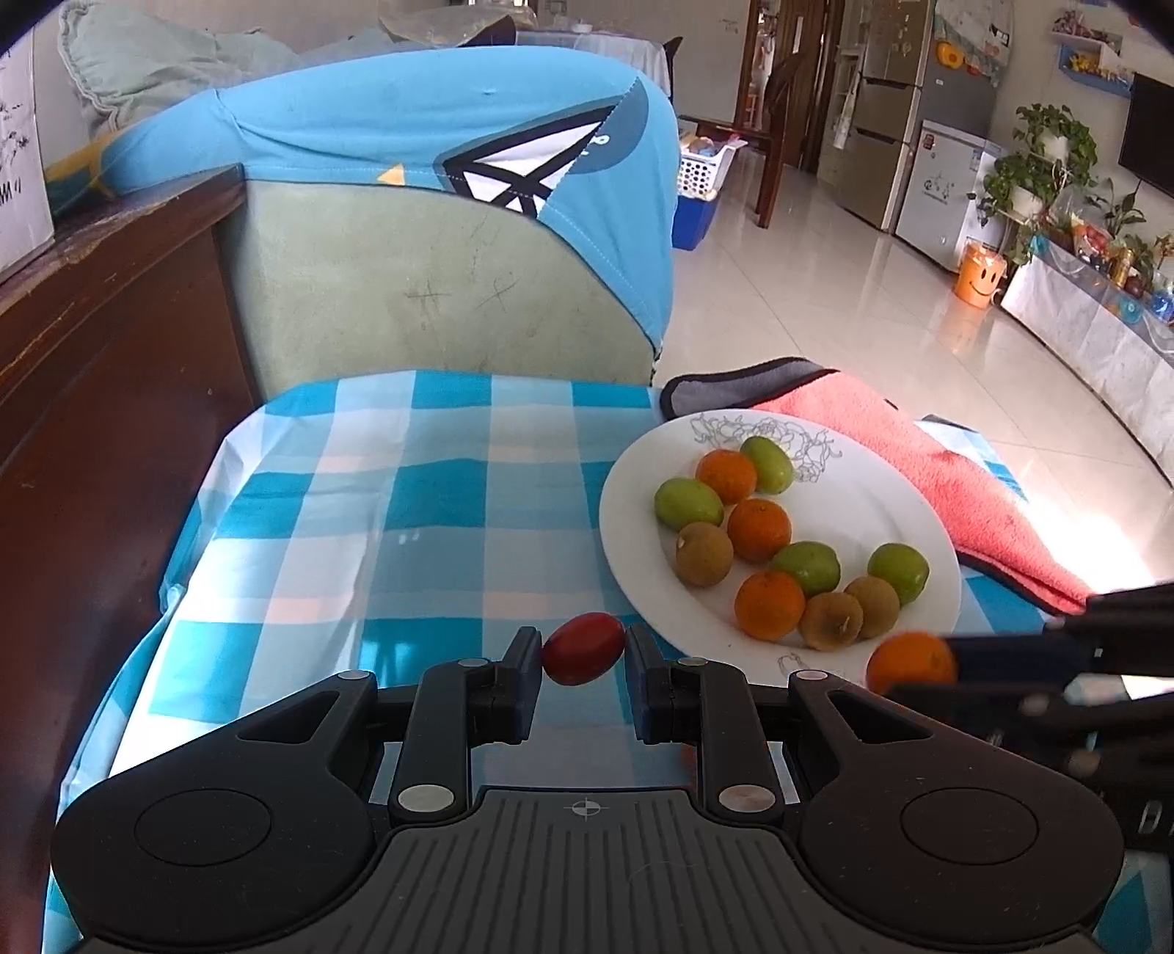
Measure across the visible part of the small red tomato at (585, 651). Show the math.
True size ≈ 1.7 cm
Edge pixels: (566, 623), (602, 674)
Apparent size = √((602 - 566)² + (674 - 623)²) = 62 px
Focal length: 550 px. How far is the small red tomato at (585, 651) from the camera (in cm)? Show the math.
Depth = focal length × true size / apparent size = 550 × 1.7 / 62 = 15.1 cm
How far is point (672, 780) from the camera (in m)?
0.191
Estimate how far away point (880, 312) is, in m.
1.494
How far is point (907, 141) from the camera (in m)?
2.048
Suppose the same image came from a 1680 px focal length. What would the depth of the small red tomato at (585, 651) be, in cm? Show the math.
Depth = focal length × true size / apparent size = 1680 × 1.7 / 62 = 46.1 cm
